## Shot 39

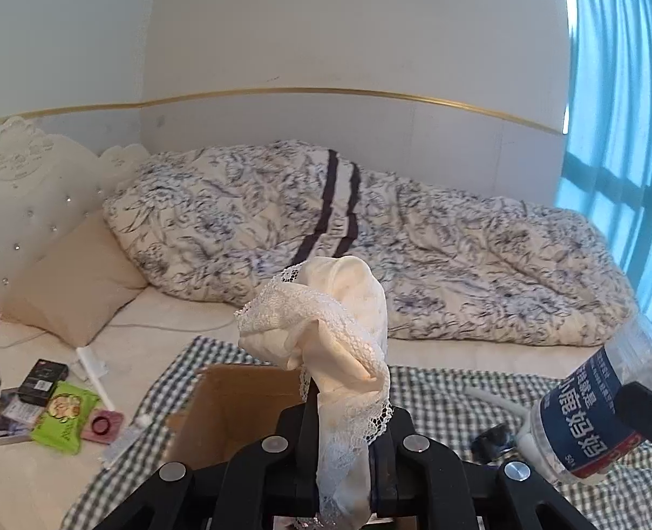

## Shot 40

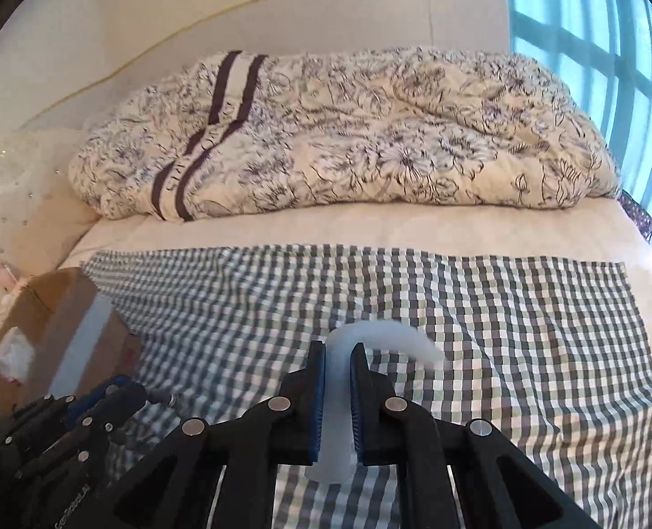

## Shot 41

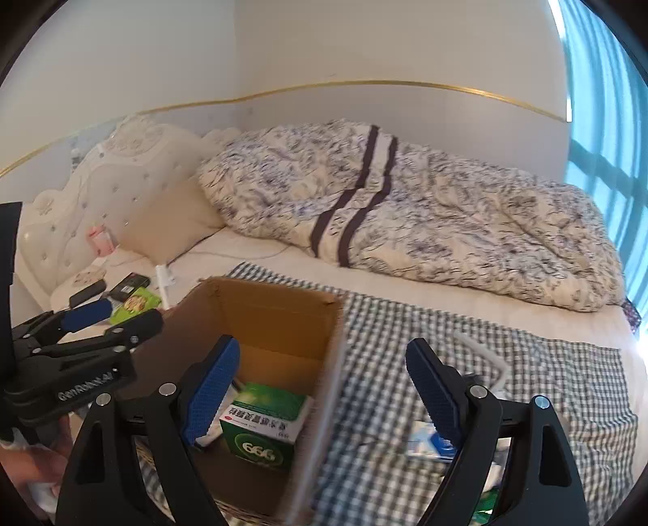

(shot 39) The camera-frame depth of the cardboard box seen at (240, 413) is 40.5 cm.
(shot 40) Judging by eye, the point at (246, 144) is 59.5 cm from the camera.
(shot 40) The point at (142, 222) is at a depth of 62.0 cm.
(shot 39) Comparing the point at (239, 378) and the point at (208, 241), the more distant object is the point at (208, 241).
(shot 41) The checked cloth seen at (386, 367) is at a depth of 38.6 cm.
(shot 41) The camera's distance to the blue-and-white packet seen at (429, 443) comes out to 24.6 cm.
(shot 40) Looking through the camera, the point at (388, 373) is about 24.7 cm away.
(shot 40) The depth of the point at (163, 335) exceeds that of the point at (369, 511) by 16.9 cm.
